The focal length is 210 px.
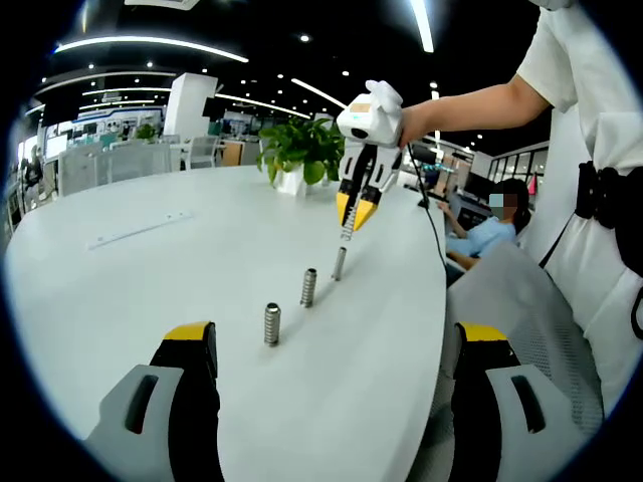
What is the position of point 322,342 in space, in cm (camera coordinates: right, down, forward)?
(-1.1, 12.5, 22.7)

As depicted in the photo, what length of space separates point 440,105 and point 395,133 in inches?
4.36

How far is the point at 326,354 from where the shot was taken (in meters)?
0.212

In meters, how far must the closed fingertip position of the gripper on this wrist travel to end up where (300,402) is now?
0.108

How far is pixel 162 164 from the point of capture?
30.53 inches

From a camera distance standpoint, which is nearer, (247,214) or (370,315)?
(370,315)

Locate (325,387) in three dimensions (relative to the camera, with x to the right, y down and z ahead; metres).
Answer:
(-0.006, 0.150, 0.173)

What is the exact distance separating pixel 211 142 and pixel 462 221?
3665 millimetres

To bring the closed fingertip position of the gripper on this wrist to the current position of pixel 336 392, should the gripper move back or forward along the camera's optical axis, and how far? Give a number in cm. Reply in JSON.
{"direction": "forward", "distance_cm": 5.4}

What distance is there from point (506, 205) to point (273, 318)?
117.3 centimetres

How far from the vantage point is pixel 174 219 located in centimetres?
40.5

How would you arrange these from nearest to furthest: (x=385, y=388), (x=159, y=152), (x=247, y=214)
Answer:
(x=385, y=388)
(x=247, y=214)
(x=159, y=152)

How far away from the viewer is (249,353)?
0.619 ft

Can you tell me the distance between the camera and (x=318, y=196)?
84.1 cm

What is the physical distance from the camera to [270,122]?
554.6 centimetres

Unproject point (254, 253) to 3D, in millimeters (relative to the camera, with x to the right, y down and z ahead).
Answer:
(-138, 32, 368)

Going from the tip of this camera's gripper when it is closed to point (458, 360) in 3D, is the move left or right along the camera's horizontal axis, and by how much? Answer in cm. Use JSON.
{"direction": "right", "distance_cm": 5.2}

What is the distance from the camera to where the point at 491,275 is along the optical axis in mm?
287

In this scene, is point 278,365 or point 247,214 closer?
point 278,365

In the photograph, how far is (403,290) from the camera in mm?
359

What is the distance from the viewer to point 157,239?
0.317 metres

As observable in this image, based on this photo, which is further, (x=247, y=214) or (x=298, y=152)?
(x=298, y=152)

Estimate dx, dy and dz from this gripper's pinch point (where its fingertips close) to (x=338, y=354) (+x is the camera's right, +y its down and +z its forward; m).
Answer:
(0.004, 0.076, 0.099)

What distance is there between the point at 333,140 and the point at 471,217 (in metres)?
2.454

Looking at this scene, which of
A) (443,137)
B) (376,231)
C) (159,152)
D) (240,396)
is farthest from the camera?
(443,137)

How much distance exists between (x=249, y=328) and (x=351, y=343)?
122 mm

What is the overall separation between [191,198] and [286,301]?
49.9 centimetres
